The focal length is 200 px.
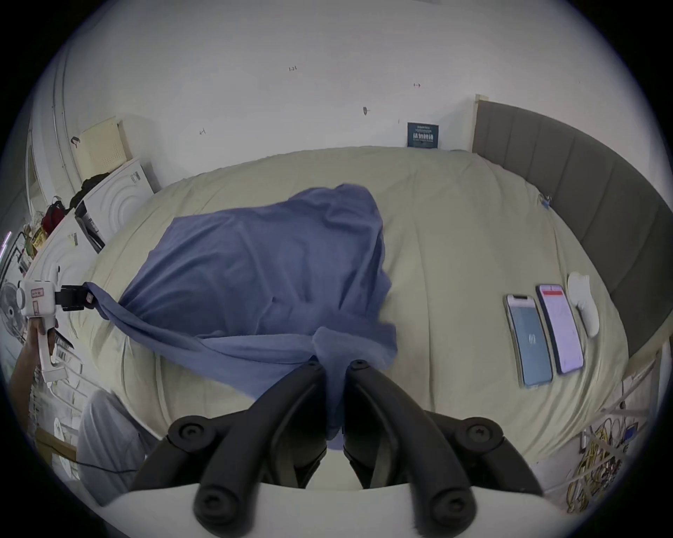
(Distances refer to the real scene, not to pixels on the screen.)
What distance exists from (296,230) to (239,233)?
0.139 meters

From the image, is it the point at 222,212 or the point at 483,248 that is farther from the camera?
the point at 222,212

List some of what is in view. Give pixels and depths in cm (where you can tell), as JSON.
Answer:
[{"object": "bed", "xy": [455, 236], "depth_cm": 32.9}, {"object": "shirt", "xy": [262, 269]}, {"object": "grey headboard", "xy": [583, 174]}]

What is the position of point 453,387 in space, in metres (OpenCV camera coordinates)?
(0.132, 0.134, 0.173)

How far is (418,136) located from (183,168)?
154.7cm

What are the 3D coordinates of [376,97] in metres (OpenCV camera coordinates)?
(0.202, -0.863, 0.740)

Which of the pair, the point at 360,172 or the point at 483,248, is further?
the point at 360,172

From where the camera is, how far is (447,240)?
32.6 cm

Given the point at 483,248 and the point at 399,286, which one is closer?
the point at 399,286

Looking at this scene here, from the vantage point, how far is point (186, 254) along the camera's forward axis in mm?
364

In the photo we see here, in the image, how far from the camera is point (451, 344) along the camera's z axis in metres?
0.209

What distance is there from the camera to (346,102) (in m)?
0.773

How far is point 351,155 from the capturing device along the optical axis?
717 millimetres

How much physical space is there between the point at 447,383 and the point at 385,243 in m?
0.238

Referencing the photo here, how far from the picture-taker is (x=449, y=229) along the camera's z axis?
0.343 m

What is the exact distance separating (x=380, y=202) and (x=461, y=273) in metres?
0.237

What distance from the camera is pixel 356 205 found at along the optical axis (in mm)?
344

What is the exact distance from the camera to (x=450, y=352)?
20.1cm
